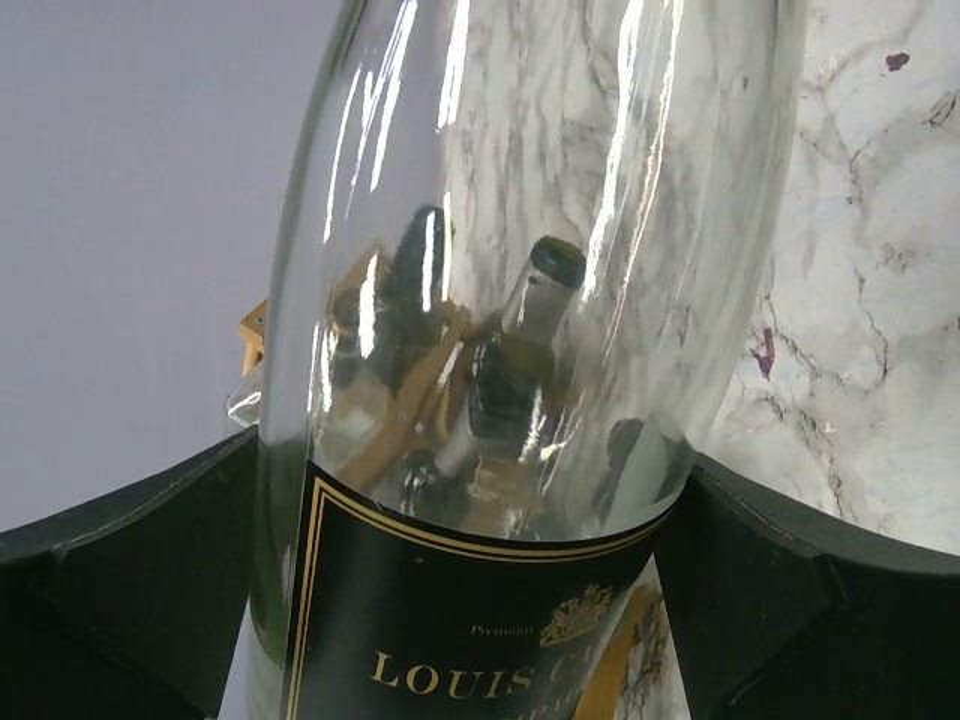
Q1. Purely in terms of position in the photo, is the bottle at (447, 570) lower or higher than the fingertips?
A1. lower

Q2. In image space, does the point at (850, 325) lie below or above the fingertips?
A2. above

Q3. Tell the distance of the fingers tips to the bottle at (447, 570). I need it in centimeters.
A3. 6.2 centimeters

